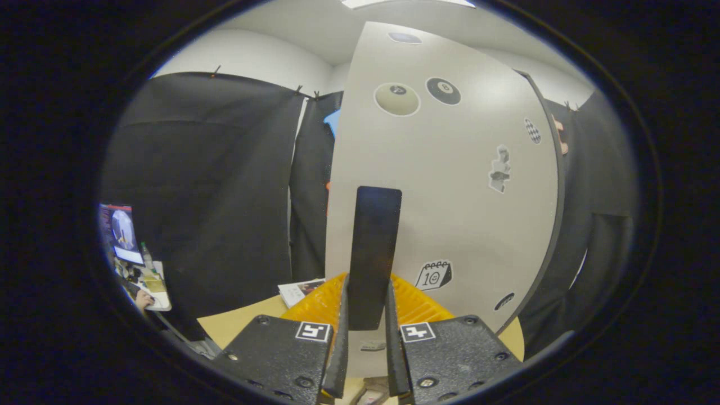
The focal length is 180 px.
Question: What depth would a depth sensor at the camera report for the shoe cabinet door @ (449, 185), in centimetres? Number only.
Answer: 14.7

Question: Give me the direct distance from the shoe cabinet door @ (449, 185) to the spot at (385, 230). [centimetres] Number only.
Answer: 7.8

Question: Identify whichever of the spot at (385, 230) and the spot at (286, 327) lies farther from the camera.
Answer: spot at (385, 230)

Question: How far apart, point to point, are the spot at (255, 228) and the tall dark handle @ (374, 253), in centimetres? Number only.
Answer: 110.9

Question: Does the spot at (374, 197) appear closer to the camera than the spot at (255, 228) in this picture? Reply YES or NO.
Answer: YES

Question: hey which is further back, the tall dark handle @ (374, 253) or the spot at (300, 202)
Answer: spot at (300, 202)

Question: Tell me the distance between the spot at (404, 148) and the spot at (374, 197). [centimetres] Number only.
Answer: 6.0

